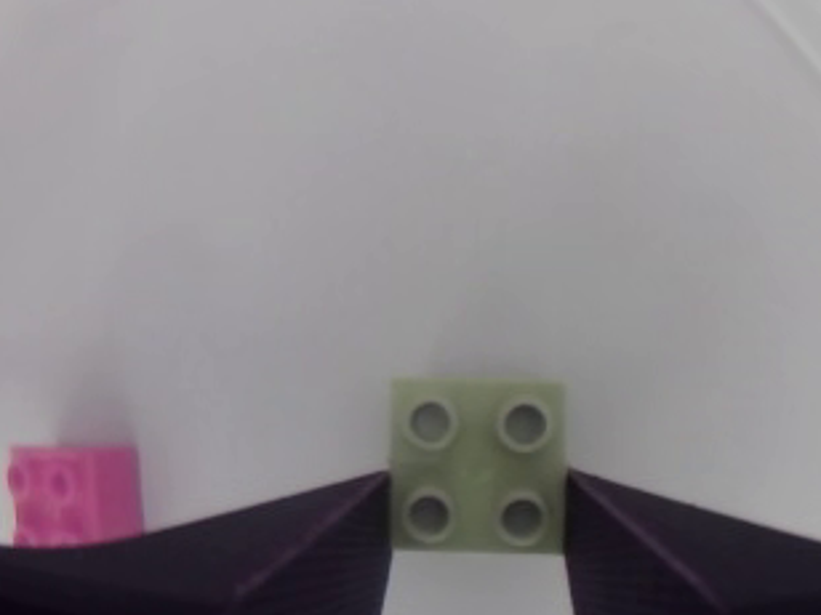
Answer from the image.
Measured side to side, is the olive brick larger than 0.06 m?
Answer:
no
